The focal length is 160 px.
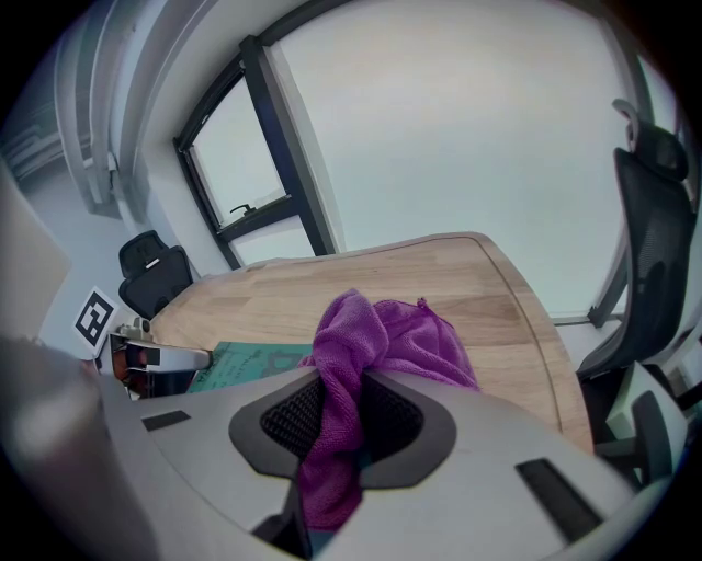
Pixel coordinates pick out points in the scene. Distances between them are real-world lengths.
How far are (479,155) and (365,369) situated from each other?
2.492ft

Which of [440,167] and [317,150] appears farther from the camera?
[317,150]

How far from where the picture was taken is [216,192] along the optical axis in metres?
0.902

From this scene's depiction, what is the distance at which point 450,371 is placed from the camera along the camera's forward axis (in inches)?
3.55

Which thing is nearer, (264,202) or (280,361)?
(280,361)

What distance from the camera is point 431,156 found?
0.480m

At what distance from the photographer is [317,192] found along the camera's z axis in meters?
0.714

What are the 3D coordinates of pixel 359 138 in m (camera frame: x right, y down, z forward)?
(0.038, -0.581, 0.523)

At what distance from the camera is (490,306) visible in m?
0.157

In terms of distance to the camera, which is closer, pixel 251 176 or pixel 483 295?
pixel 483 295

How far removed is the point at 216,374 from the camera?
14.5cm

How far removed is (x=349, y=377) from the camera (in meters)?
0.084

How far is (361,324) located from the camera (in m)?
0.094

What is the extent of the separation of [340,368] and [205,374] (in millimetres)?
188

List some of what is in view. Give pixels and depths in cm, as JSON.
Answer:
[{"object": "crumpled purple cloth", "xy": [380, 336], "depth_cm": 9.5}]

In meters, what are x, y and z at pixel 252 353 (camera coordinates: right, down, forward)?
(-0.107, 0.074, 0.161)

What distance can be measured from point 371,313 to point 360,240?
75.8cm

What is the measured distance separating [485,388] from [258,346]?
0.225m
